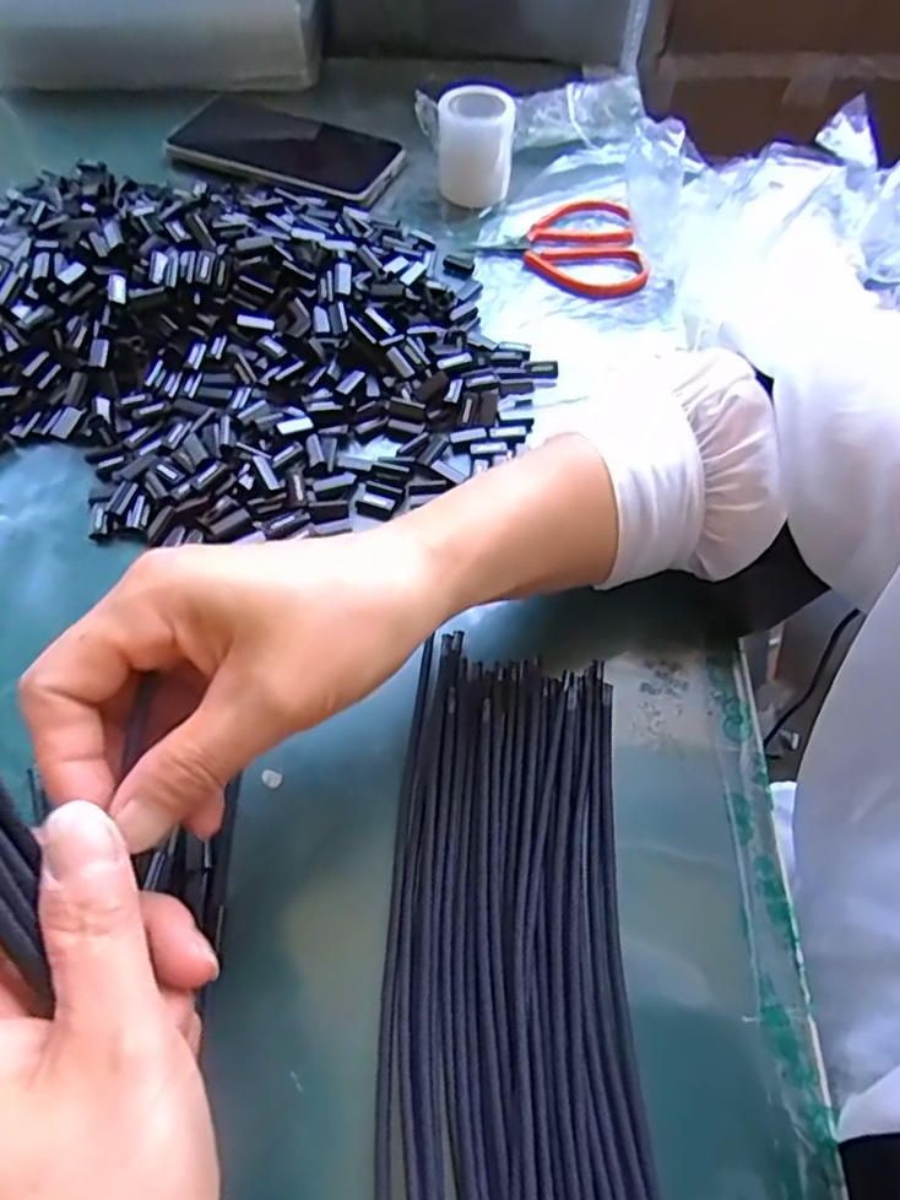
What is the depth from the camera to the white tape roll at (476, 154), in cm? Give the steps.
Opposite edges: (476, 85), (474, 209)
Physical span across the view: about 8.3 cm
Apparent span = sqrt((476 - 474)^2 + (209 - 85)^2) = 124 px
Focal length: about 690 px
Distance = focal length * physical span / apparent span = 690 * 8.3 / 124 = 46.2 cm
